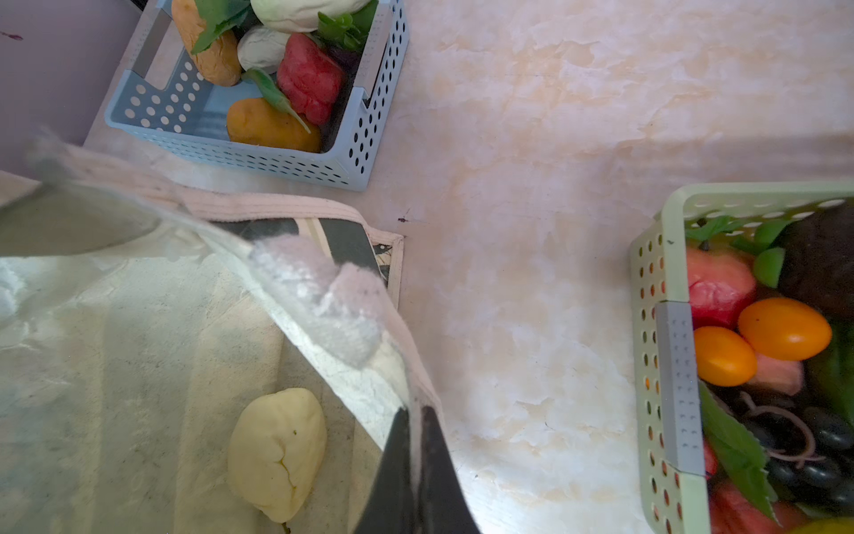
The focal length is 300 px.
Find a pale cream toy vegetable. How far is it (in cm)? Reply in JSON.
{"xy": [277, 447], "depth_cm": 21.3}
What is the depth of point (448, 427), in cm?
25.2
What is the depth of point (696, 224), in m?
0.20
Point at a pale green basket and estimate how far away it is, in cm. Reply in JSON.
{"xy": [695, 206], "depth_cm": 18.4}
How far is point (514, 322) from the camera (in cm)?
25.8
